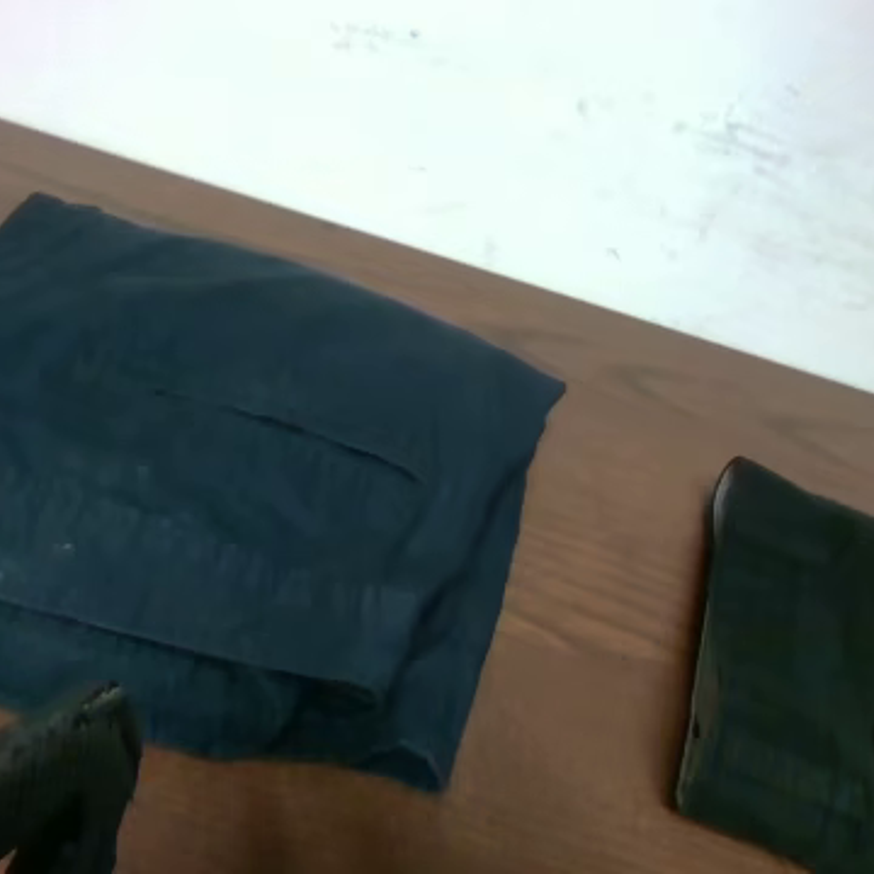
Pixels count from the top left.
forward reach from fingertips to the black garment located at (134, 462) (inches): 7
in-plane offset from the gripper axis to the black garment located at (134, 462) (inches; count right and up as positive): (-5, -2)
